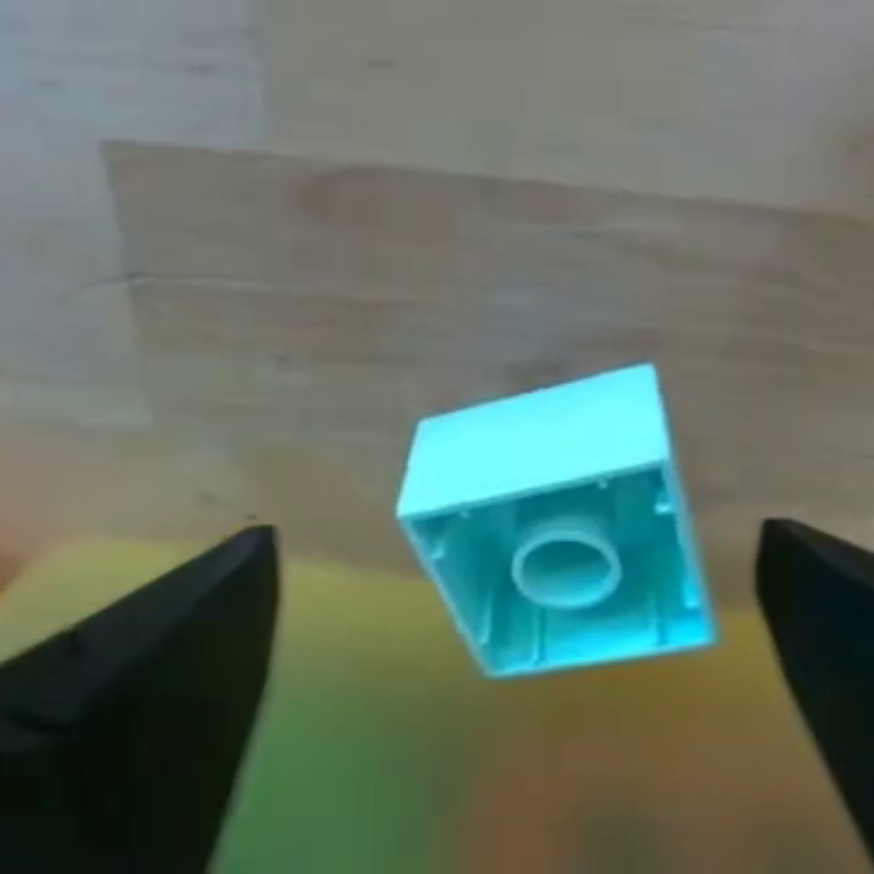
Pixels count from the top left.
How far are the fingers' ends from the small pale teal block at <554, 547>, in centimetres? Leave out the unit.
1
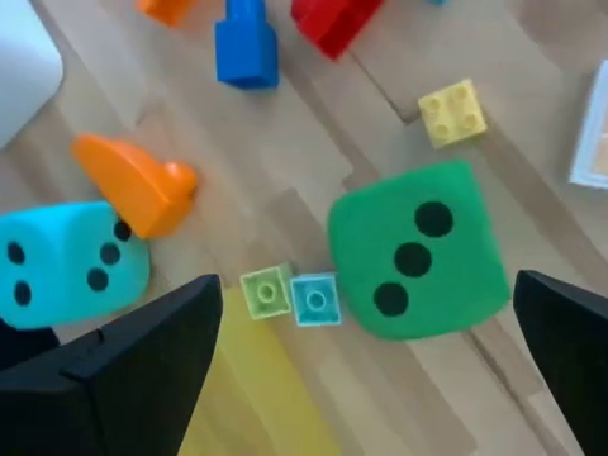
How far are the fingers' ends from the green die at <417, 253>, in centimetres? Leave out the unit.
9
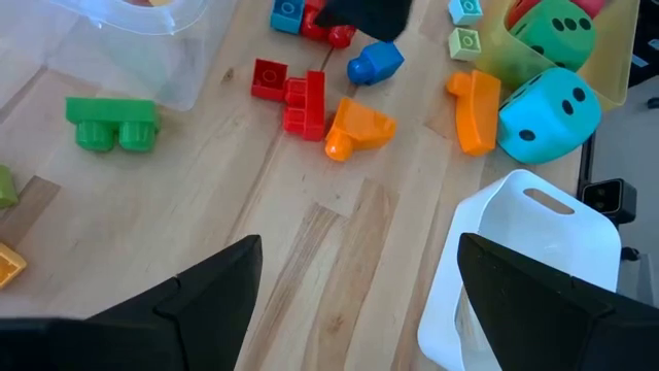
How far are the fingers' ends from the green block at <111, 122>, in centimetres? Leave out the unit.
26
